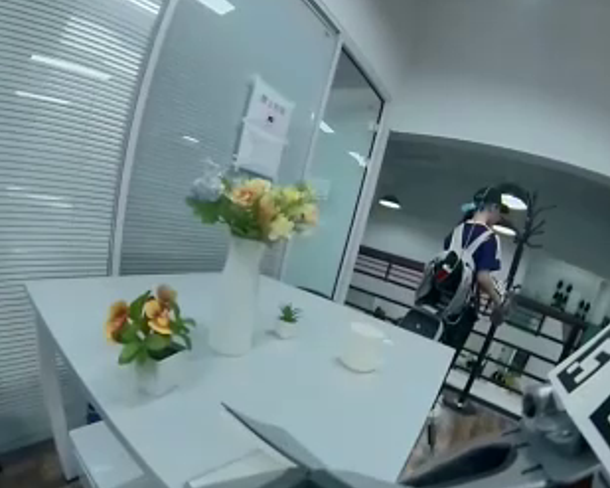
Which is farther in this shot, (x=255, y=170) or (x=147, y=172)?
(x=255, y=170)

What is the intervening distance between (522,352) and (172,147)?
139.76 inches

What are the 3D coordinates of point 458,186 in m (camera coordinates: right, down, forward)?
(2.078, -0.853, 3.905)

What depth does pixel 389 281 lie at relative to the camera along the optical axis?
3.523 meters

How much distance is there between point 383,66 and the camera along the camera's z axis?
240.6cm

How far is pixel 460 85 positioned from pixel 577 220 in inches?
100.23

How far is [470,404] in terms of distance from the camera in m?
2.094

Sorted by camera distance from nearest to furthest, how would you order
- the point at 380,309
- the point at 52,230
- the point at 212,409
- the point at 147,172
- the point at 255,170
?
the point at 212,409 → the point at 52,230 → the point at 147,172 → the point at 255,170 → the point at 380,309

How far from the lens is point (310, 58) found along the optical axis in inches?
68.79

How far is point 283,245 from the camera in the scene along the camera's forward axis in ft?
6.373

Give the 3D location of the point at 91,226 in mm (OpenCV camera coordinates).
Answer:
(-781, -100, 992)

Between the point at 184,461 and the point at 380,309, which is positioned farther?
the point at 380,309

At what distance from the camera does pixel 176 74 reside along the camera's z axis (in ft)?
3.749

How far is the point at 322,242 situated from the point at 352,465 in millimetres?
2121

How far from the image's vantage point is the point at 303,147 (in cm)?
188.2

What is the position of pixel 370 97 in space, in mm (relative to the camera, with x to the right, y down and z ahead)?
(535, -1254, 2496)

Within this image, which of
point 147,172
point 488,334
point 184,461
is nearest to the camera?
point 184,461

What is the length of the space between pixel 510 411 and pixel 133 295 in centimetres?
289.7

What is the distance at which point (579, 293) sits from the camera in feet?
10.164

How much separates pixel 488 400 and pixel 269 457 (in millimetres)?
2753

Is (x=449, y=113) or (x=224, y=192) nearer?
(x=224, y=192)

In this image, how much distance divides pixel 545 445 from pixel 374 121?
9.303 feet

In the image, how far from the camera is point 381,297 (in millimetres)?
3389
